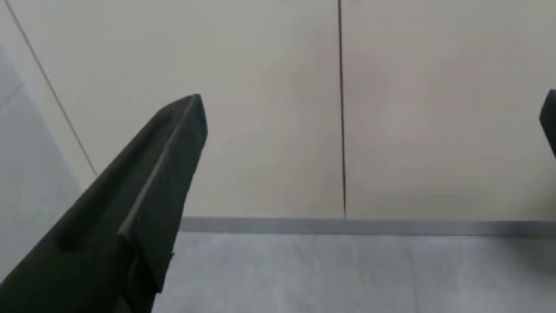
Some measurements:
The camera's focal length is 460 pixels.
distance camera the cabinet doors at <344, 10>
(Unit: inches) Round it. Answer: Close to 20 inches.
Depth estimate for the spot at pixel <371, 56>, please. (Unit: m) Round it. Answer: Roughly 0.56 meters.
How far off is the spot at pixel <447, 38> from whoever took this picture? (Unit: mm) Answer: Close to 524 millimeters.
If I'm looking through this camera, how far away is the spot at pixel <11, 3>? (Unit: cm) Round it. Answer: Roughly 58 centimeters from the viewpoint.
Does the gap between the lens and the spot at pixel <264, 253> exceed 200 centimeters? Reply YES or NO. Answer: NO
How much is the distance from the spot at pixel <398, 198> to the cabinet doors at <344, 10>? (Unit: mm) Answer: About 338 millimeters, straight-line.
